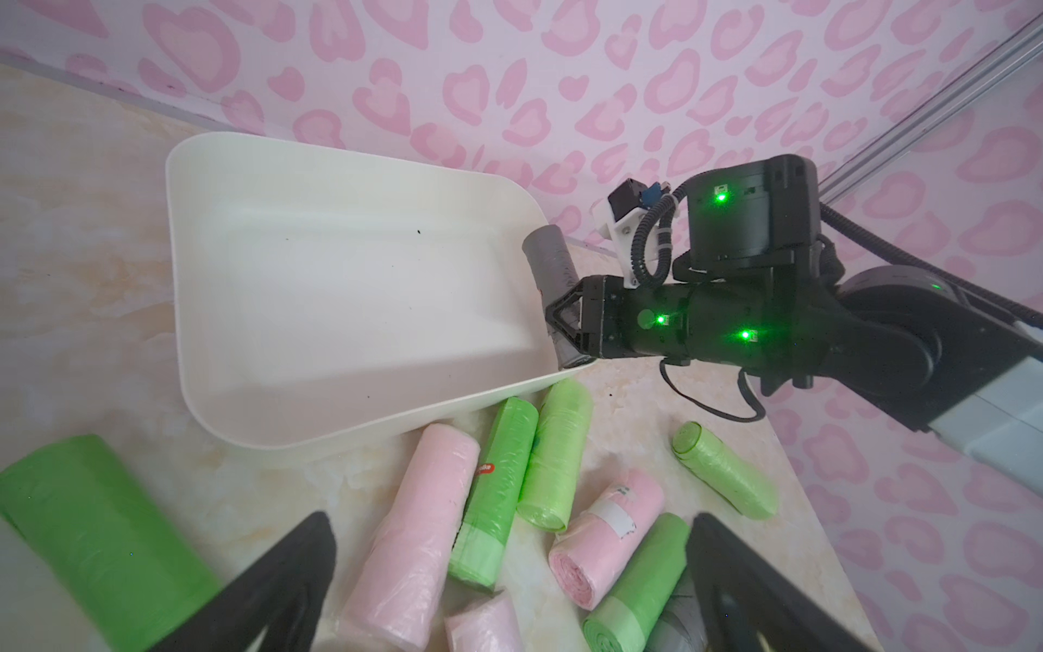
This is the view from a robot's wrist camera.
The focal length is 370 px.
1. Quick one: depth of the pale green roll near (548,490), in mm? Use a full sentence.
The distance between the lens and the pale green roll near (548,490) is 315 millimetres.
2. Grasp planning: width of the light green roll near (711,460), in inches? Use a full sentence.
The width across the light green roll near (711,460) works out to 1.9 inches.
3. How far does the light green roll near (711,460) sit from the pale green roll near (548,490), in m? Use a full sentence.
The real-world distance between the pale green roll near (548,490) and the light green roll near (711,460) is approximately 0.258 metres.
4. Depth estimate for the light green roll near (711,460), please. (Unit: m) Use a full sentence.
In this image, the depth of the light green roll near (711,460) is roughly 0.451 metres.
